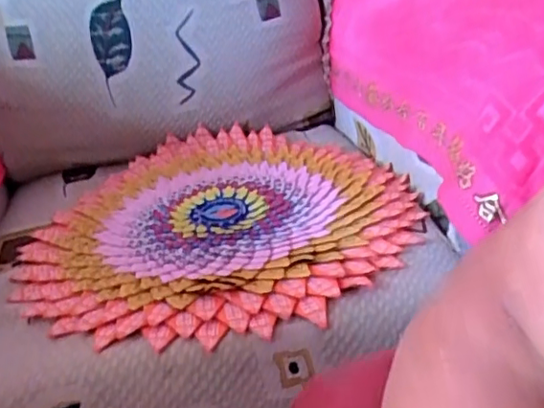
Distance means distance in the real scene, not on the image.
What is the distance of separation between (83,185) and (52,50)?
7.89 inches

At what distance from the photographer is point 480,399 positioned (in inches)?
9.51

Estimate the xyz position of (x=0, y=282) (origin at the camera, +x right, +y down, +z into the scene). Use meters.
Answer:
(-0.303, 0.087, 0.645)

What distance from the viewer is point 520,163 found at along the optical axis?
49.0cm

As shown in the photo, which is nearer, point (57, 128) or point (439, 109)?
point (439, 109)

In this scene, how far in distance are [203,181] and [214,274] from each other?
0.242 m

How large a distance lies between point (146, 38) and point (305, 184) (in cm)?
33.6

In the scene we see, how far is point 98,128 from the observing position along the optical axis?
2.828 ft

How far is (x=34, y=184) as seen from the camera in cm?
90.5

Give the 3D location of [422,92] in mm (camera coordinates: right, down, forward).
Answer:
(171, -126, 661)

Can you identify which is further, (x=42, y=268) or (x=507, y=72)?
(x=42, y=268)

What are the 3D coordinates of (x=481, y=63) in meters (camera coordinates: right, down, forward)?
(0.203, -0.136, 0.569)

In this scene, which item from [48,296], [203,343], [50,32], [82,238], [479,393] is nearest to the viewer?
[479,393]

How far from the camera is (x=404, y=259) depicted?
56.9cm

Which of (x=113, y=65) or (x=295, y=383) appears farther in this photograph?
(x=113, y=65)

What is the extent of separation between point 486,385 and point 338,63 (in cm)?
73.9

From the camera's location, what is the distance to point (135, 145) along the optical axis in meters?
0.870

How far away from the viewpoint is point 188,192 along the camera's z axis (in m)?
0.767

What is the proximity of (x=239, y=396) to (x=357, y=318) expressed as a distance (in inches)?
4.76

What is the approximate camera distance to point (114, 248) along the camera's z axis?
0.657 meters

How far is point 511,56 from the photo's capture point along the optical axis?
1.719 ft

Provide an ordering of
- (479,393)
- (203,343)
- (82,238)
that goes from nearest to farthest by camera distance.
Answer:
(479,393) → (203,343) → (82,238)

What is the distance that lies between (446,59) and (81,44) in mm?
512
